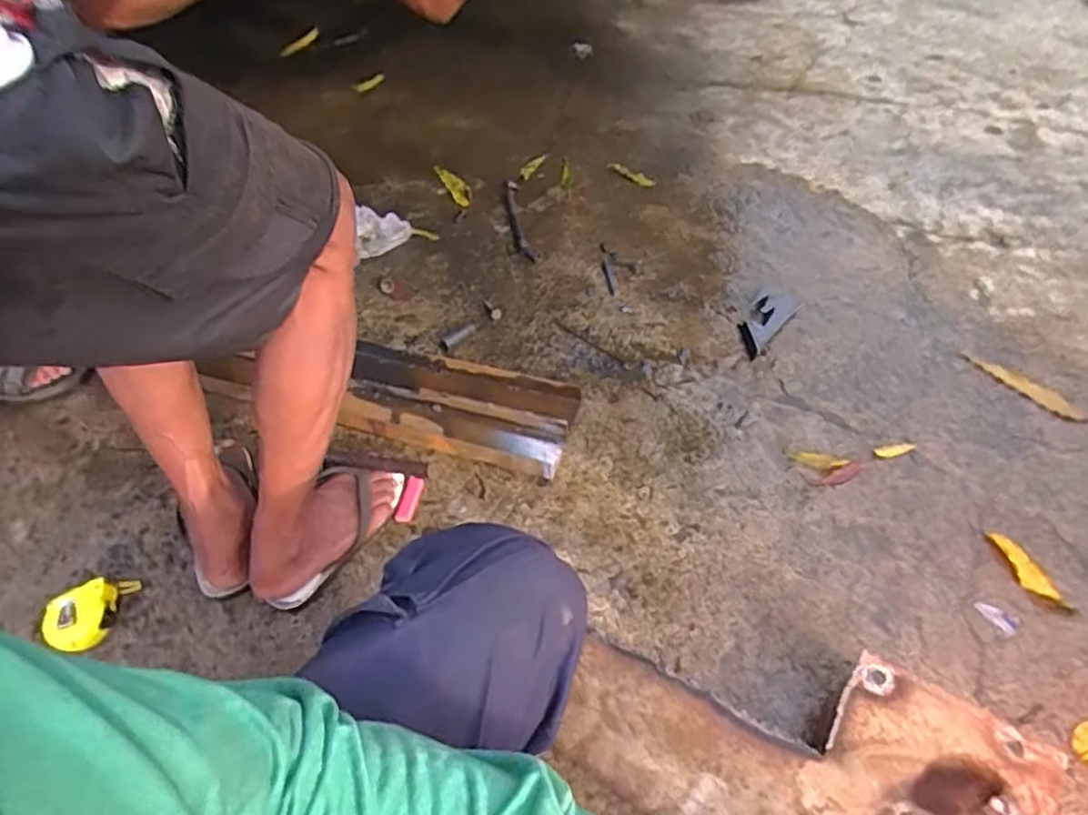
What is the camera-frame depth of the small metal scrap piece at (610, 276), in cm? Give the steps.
Opposite edges: (605, 259), (617, 296)
Physical span across the line of sight ≈ 7.3 cm
Span in the image = √((617 − 605)² + (296 − 259)²) = 39 px
Focal length ≈ 680 px
Depth = focal length × physical span ÷ span in the image = 680 × 7.3 ÷ 39 = 127.3 cm
